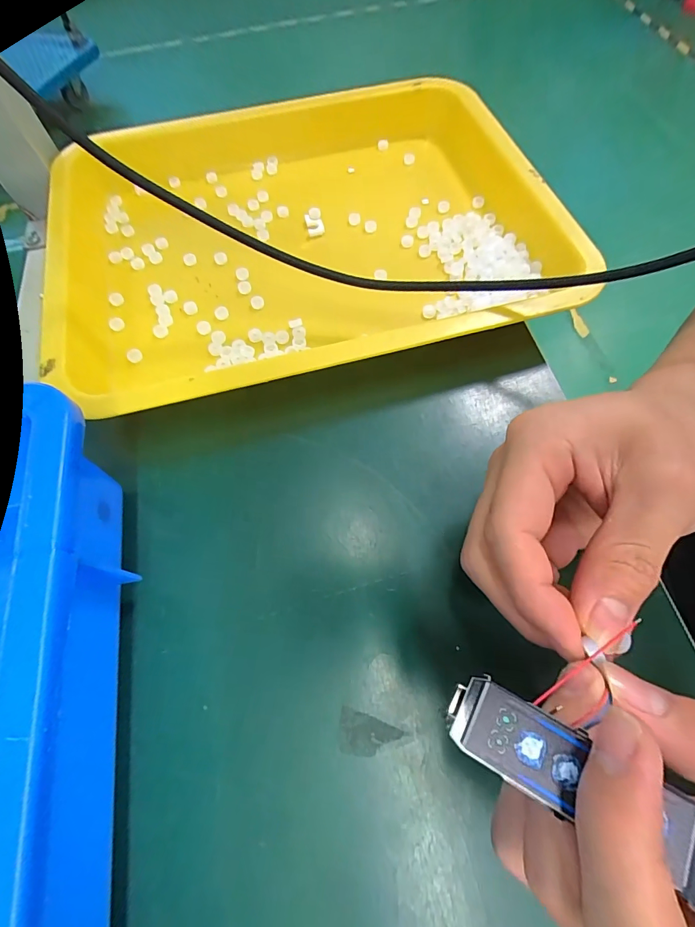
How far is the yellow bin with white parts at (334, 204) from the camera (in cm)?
26.6
